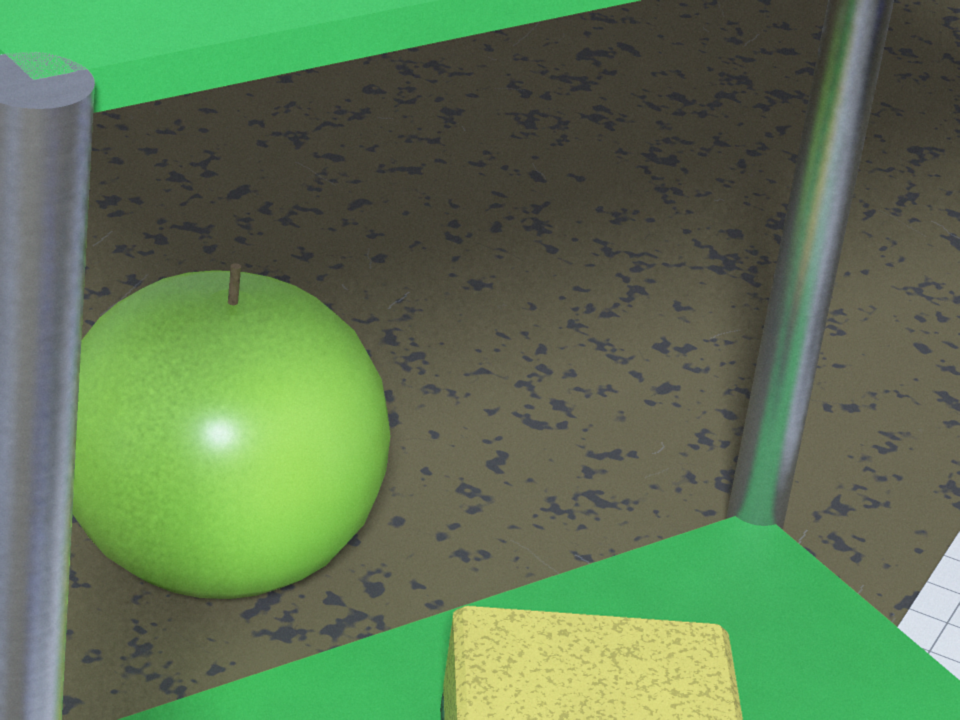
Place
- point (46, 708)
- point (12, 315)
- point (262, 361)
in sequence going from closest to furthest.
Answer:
point (12, 315), point (46, 708), point (262, 361)

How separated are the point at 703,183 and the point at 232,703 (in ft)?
1.042

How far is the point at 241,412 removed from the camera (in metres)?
0.694

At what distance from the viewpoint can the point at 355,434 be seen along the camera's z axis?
2.329 feet

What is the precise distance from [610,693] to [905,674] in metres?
0.102

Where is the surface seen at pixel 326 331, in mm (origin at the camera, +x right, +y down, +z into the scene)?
(-37, -7, 717)

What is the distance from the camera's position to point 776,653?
2.410 ft

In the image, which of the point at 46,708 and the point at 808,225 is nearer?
the point at 46,708

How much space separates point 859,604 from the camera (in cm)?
75.6

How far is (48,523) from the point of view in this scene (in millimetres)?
404

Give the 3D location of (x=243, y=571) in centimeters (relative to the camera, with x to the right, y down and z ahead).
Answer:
(-5.6, 5.0, 70.8)

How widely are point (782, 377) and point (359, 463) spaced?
0.116 meters

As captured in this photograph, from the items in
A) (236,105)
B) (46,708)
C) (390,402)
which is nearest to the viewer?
(46,708)

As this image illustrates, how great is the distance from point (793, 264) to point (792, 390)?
0.120 feet

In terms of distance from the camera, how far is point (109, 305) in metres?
0.848

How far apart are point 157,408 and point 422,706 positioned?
94mm

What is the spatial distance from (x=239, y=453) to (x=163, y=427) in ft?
0.061

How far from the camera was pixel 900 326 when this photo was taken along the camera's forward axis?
889mm

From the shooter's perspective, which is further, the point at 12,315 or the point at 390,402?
the point at 390,402

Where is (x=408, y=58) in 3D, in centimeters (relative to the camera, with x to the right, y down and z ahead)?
(-2.4, -10.1, 100.0)

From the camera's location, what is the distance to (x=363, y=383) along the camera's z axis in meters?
0.717

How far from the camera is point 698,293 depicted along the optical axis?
0.892 meters
